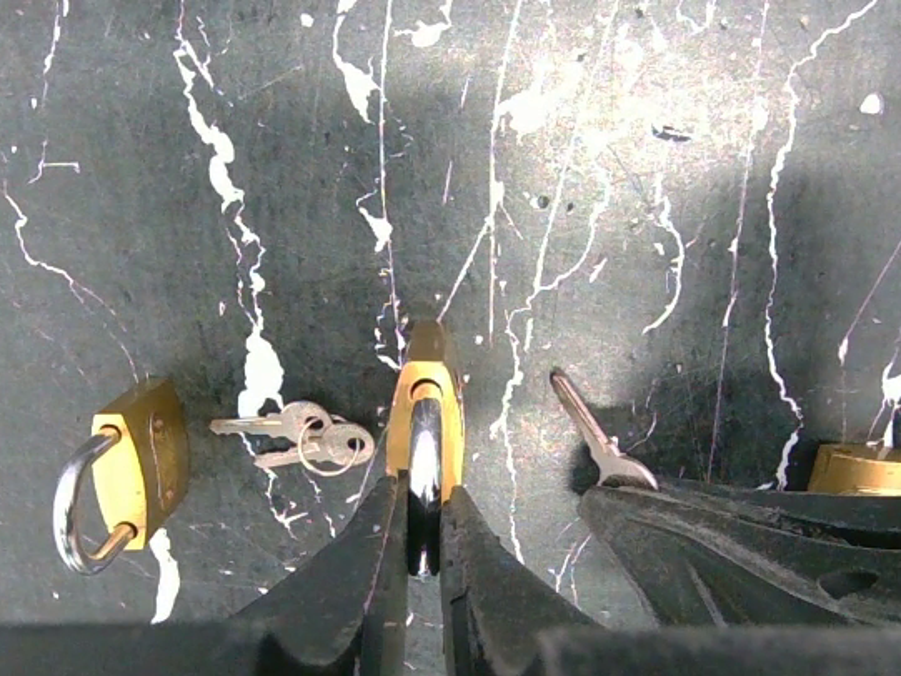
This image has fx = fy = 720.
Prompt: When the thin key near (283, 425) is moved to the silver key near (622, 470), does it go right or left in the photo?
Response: right

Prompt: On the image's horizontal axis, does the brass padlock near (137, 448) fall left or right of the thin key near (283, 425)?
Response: left

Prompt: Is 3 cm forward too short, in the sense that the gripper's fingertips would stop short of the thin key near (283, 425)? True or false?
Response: True

